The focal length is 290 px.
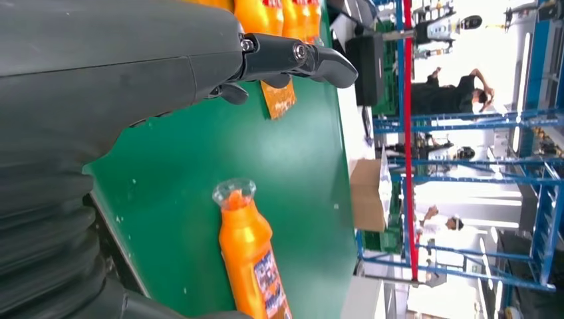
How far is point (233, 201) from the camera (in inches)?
15.23

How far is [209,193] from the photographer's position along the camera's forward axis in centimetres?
40.4
